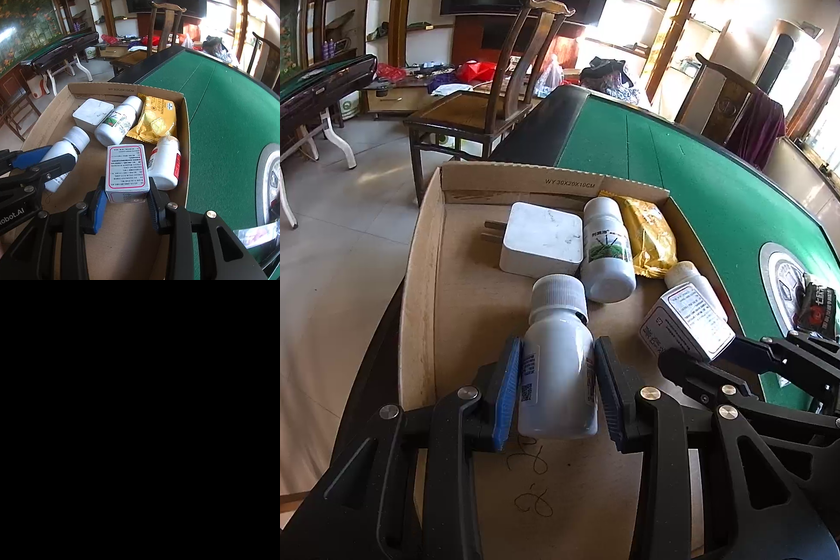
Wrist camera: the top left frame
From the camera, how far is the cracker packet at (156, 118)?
0.168 meters
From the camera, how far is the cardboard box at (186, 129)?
0.154 meters
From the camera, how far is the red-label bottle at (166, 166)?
0.126 meters
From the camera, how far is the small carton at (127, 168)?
0.106 meters
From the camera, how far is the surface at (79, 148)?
0.139 meters
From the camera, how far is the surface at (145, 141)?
0.165 meters
